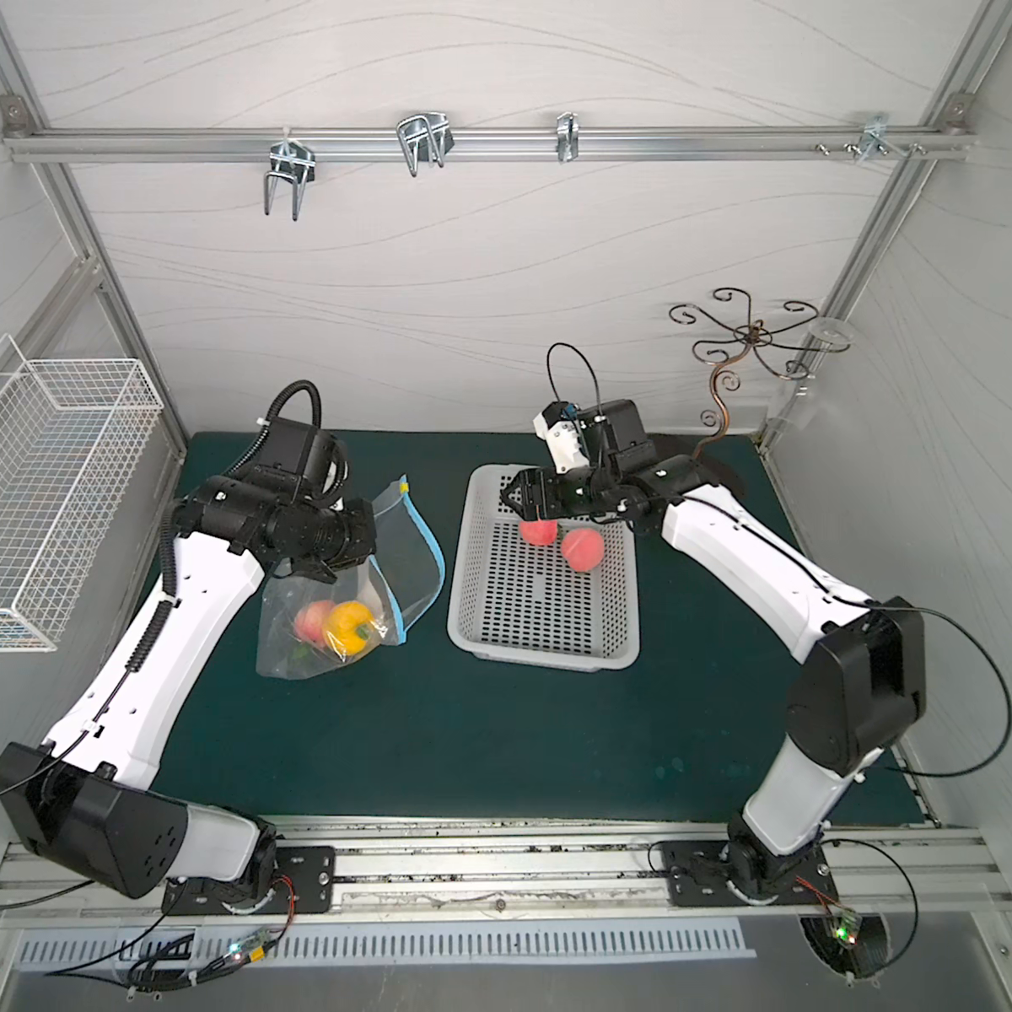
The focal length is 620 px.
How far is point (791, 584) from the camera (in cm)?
51.2
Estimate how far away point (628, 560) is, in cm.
94.0
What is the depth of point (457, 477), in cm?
104.1
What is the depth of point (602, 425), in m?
0.670
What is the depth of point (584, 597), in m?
1.002
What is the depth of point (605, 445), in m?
0.677
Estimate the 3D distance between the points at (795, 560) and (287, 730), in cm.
72.0
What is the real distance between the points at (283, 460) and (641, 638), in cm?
55.6
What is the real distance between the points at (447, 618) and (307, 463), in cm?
37.4
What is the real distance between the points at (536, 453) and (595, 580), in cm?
33.5
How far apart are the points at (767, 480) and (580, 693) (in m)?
0.592
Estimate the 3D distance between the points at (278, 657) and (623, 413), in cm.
60.9
